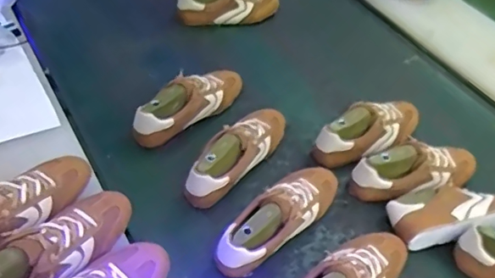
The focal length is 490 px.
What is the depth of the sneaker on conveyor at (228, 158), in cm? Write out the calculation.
Opposite edges: (185, 196), (280, 112)
Physical size ≈ 21.7 cm
Size in the image = √((280 − 185)² + (196 − 112)²) = 127 px
Distance from the camera = focal length × physical size / size in the image = 490 × 21.7 / 127 = 83.7 cm
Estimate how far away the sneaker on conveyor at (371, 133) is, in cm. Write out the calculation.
Opposite edges: (311, 152), (419, 112)
Physical size ≈ 21.4 cm
Size in the image = √((419 − 311)² + (152 − 112)²) = 115 px
Distance from the camera = focal length × physical size / size in the image = 490 × 21.4 / 115 = 91.2 cm
